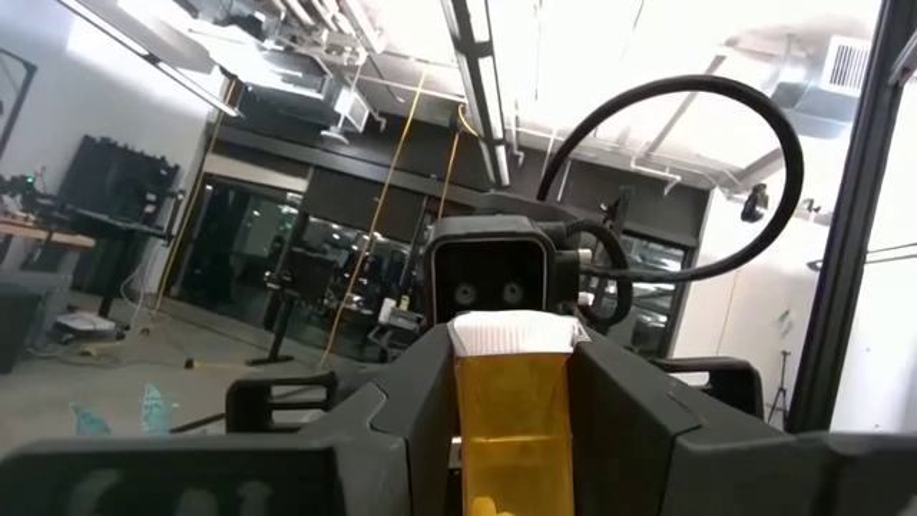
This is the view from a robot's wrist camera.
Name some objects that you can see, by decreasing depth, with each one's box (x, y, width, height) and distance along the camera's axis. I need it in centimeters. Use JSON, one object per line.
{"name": "wooden desk", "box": [0, 216, 96, 32], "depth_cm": 288.8}
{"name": "fluorescent ceiling light", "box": [479, 56, 25, 84], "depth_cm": 285.9}

